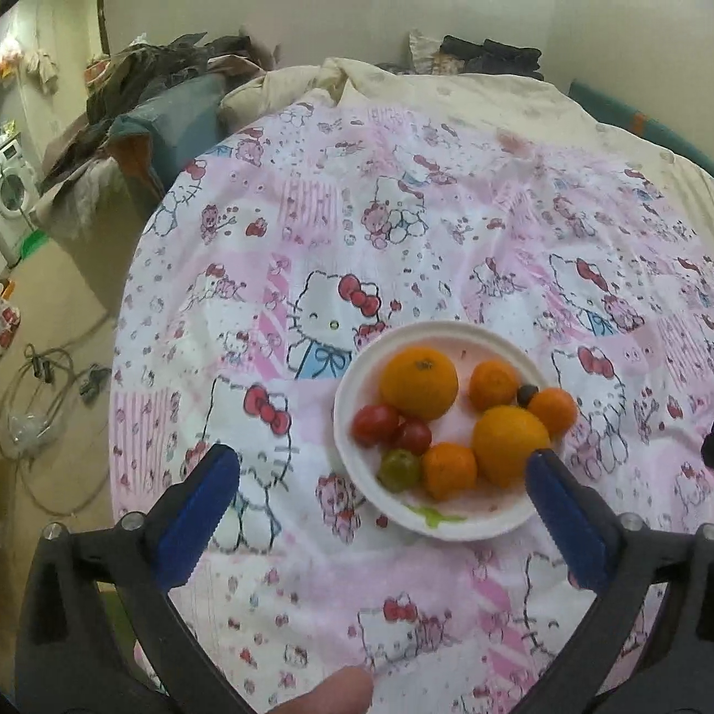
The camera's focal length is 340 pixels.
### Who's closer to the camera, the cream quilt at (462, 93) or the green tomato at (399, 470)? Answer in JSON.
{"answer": "green tomato"}

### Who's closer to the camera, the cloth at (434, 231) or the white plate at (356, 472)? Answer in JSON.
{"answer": "white plate"}

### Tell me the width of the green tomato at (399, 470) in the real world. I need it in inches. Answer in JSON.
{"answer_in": 1.2}

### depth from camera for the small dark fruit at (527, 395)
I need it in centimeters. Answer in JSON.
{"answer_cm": 27.6}

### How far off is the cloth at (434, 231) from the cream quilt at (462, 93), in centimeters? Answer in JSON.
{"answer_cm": 93.9}

